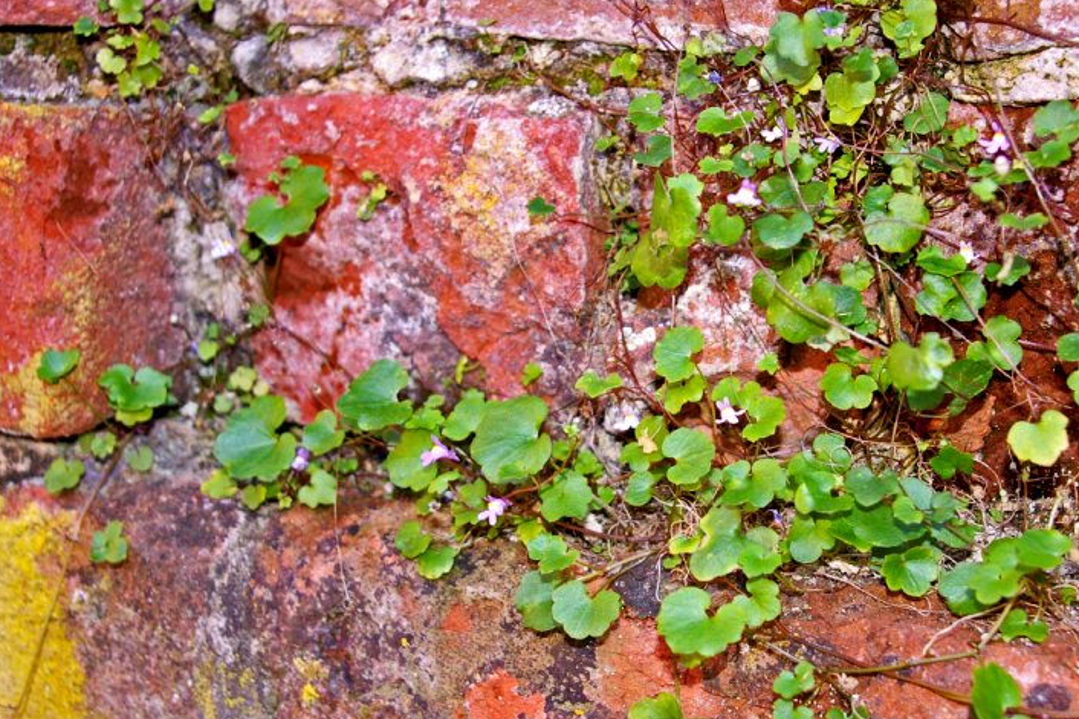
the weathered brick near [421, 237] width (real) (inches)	4.3
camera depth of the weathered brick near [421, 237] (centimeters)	41.6
